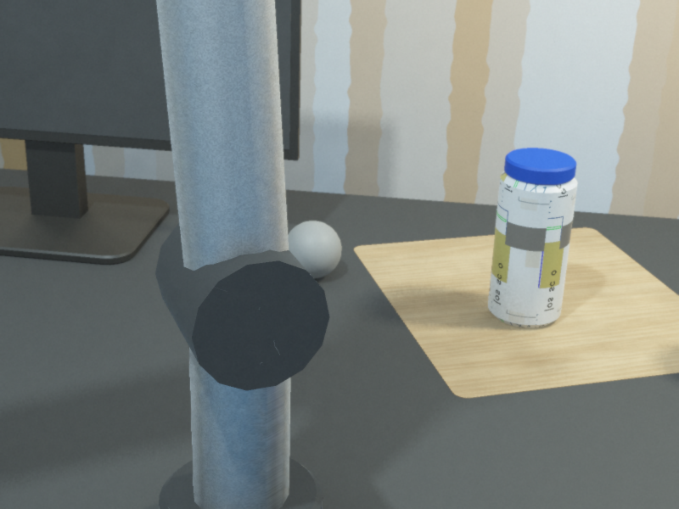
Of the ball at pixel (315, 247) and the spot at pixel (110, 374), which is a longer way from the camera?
the ball at pixel (315, 247)

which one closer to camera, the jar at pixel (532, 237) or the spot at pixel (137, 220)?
the jar at pixel (532, 237)

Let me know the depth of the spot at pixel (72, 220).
1141 mm

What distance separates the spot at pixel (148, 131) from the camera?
1083 mm

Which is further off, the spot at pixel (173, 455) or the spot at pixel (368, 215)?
the spot at pixel (368, 215)

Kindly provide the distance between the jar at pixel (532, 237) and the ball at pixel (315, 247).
212 mm

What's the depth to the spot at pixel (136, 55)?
1053 mm

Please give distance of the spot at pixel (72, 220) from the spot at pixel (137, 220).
69 mm

